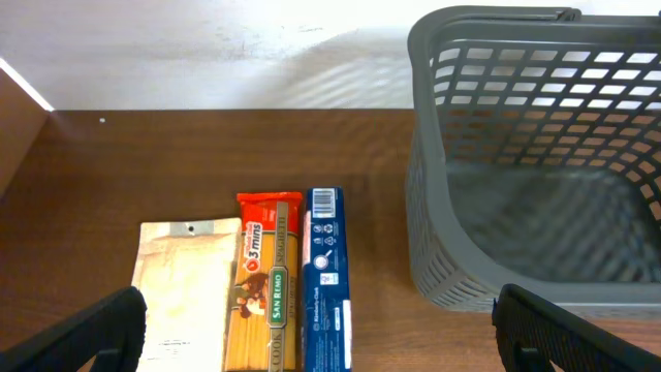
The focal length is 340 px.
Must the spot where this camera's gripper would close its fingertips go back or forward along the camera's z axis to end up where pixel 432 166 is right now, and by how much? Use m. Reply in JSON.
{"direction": "forward", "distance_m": 0.159}

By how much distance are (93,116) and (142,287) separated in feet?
1.263

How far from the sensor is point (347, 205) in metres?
0.551

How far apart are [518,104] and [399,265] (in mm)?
278

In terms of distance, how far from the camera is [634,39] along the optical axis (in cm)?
36.8

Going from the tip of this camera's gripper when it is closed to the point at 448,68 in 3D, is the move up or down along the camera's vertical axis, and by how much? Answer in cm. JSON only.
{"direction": "up", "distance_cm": 17.6}

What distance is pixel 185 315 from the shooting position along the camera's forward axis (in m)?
0.445

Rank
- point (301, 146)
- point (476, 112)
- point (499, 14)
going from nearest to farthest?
point (499, 14) → point (476, 112) → point (301, 146)

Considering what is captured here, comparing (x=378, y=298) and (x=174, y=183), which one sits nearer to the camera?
(x=378, y=298)

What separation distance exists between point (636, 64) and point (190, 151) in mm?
658

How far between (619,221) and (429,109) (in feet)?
1.430

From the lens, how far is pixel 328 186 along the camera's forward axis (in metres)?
0.569

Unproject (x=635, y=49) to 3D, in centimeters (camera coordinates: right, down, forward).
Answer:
(33.9, -15.4, 37.2)

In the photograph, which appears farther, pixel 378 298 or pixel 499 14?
pixel 378 298

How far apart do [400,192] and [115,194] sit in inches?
18.83

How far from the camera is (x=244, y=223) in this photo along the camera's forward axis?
0.499m

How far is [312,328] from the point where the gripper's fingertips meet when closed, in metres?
0.319

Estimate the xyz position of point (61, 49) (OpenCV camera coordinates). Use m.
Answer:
(-0.441, -0.224, 0.539)

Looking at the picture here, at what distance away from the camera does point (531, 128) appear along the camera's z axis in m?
0.488

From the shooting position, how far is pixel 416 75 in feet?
0.998

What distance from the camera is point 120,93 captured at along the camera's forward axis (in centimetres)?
62.2

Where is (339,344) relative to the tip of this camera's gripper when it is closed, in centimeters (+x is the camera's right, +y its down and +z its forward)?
(0.8, 14.4, 28.2)

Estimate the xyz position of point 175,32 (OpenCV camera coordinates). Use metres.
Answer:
(-0.245, -0.240, 0.518)

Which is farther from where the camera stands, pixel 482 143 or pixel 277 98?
pixel 277 98

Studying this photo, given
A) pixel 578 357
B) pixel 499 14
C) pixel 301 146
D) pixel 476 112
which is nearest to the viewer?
pixel 578 357

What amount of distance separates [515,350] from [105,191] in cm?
64.3

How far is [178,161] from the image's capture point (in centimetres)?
59.4
